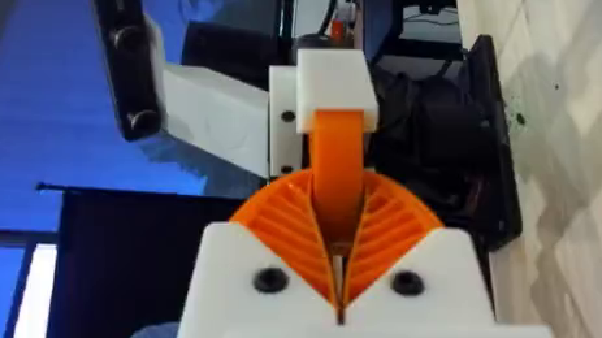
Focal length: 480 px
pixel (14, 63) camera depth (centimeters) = 256.3
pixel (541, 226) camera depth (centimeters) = 34.2
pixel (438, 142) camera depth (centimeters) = 40.1
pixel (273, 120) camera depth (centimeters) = 27.8
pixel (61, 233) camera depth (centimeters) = 145.2
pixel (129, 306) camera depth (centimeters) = 140.6
